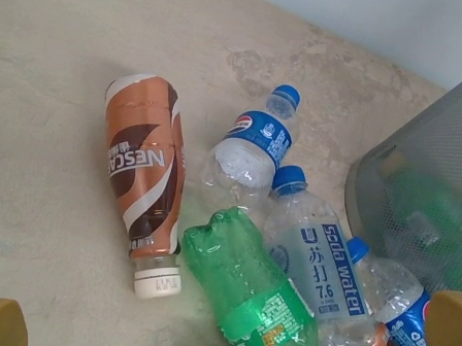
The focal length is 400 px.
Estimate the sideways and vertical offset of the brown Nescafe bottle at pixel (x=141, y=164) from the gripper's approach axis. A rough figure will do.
left by 6 cm and down by 5 cm
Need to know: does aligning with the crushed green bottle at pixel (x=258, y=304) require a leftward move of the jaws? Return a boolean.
false
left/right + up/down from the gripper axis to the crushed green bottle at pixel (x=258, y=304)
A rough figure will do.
right by 3 cm and down by 13 cm
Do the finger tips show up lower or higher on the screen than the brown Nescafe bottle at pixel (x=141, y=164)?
lower
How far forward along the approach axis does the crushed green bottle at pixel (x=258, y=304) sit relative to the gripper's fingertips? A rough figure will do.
13 cm
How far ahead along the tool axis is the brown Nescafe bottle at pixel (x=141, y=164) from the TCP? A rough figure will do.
18 cm
